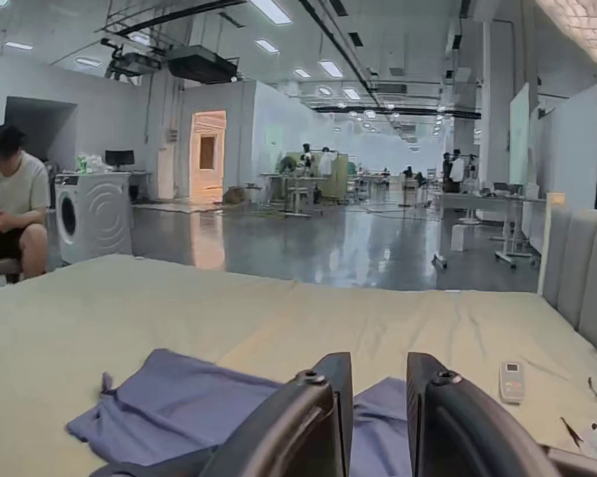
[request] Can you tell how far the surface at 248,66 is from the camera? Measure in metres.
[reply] Approx. 7.50 m
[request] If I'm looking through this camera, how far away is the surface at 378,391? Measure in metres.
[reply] Approx. 0.53 m
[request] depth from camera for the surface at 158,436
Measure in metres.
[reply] Approx. 0.46 m
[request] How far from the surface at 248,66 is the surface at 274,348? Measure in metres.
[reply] Approx. 8.20 m
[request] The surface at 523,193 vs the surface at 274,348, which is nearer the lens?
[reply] The surface at 274,348
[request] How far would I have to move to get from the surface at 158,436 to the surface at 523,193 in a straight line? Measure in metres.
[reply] Approx. 3.85 m
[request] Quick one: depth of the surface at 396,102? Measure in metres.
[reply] Approx. 7.13 m
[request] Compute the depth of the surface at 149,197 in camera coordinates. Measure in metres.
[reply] Approx. 7.57 m
